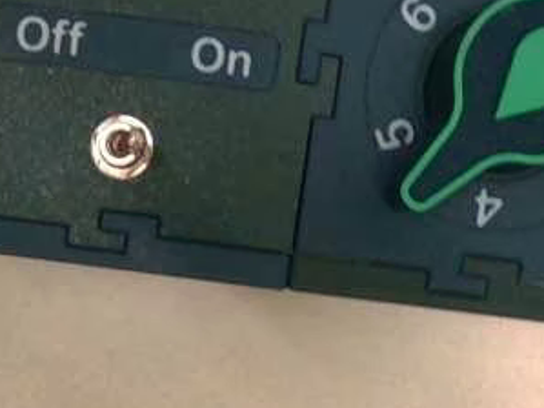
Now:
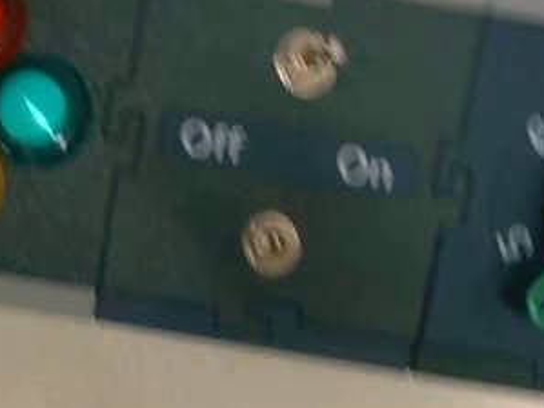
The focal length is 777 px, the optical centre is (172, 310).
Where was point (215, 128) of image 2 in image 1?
[53, 22]
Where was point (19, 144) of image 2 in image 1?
out of view
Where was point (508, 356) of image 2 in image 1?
[396, 265]
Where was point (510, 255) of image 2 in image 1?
[390, 151]
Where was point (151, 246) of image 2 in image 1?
out of view
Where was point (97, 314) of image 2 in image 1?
out of view
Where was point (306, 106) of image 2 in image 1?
out of view
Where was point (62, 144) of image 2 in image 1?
out of view
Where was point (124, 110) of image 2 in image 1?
out of view
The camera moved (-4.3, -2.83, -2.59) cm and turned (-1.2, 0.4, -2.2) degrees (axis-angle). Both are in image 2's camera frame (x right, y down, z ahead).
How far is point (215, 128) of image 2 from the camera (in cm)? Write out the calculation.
Same point in image 1: (53, 22)
Lens distortion: small
Corrected for the turn = (53, 22) rotated by (1.2, -0.4, 2.2) degrees = (58, -1)
Disparity in x = 58 − 215 = -157 px
Pixels from centre = 58 − 172 = -114 px
Depth = (focal length × move right − pixels from centre × move ahead) ÷ disparity = (777 × (-4.3) − (-114) × (-2.59)) ÷ (-157) = (-3341.1 − 295.26) ÷ (-157) = -3636.36 ÷ (-157) = 23.2 cm
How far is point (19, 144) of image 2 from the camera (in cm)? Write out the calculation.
Same point in image 1: out of view, so can't triangulate
Depth ≈ 22.5 cm
